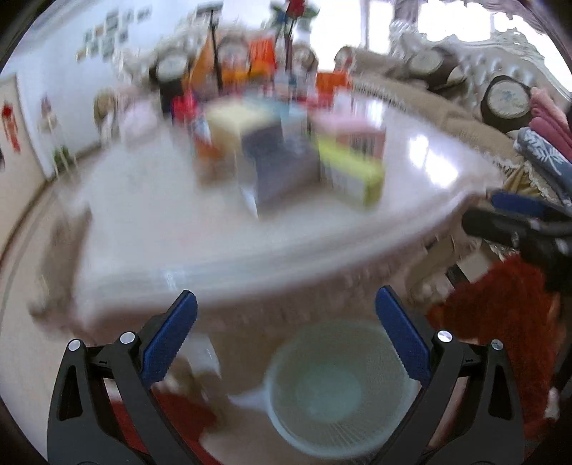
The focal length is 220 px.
Am I right that the desk at column 411, row 200 is closer to the camera than the surface at column 324, row 86, or not?
yes
Out of the surface at column 159, row 146 and the surface at column 280, row 132, which one is the farther away? Reply in plain English.
Between the surface at column 159, row 146 and the surface at column 280, row 132, the greater distance from the camera belongs to the surface at column 159, row 146.
Is the surface at column 447, row 208 more remote from the camera than the surface at column 196, row 239?
yes
Given the surface at column 200, row 283 and the surface at column 186, row 116, return the one closer to the camera. Reply in plain English.
Of the surface at column 200, row 283 and the surface at column 186, row 116, the camera is closer to the surface at column 200, row 283.
